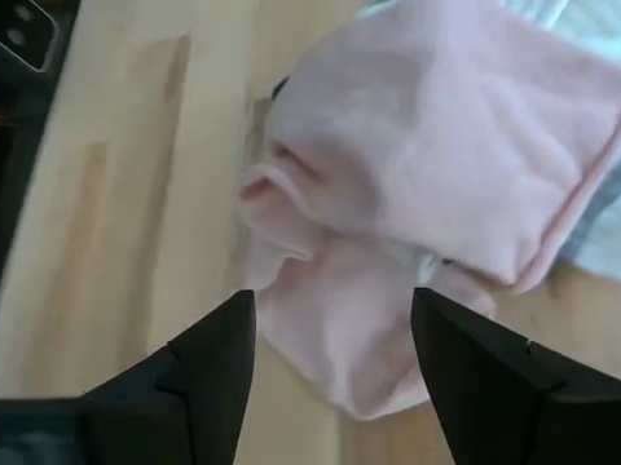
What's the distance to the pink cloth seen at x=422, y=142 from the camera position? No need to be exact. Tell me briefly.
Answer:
15 cm from the camera.
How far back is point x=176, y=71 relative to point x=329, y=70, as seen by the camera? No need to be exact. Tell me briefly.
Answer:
Roughly 9 cm.
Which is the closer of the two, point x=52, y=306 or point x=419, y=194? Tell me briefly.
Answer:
Point x=419, y=194 is in front.
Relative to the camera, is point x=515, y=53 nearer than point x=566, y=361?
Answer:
No
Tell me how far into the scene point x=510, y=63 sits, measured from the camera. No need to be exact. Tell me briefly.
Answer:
16 cm.
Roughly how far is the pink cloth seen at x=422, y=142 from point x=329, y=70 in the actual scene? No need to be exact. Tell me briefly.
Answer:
About 5 cm.
